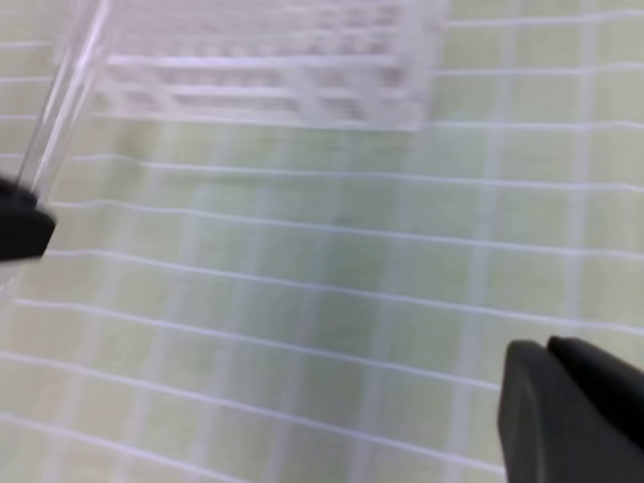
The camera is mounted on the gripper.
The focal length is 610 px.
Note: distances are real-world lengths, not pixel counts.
The straight-line distance between pixel (217, 268) and pixel (37, 43) is 31 centimeters.
The camera's distance to pixel (37, 43) comes out to 55 centimeters.
The picture puts pixel (399, 81) at a depth of 36 centimeters.
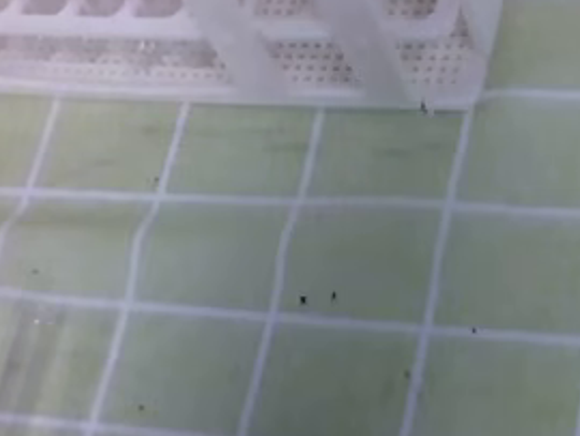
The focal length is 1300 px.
The straight-line distance between pixel (175, 428) and pixel (553, 415) is 11 centimeters.
The camera's distance to pixel (52, 164) comes out to 43 centimeters.
The picture puts pixel (553, 415) at a depth of 34 centimeters.
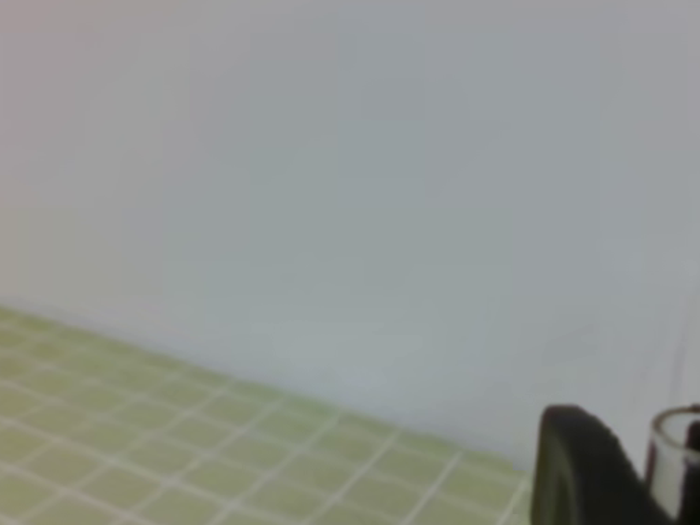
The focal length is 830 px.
The straight-line distance between pixel (270, 470) and pixel (507, 401) is 17 centimeters.
The camera's distance to pixel (157, 220) comes out to 65 centimeters.
The picture puts pixel (451, 93) at a depth of 52 centimeters.
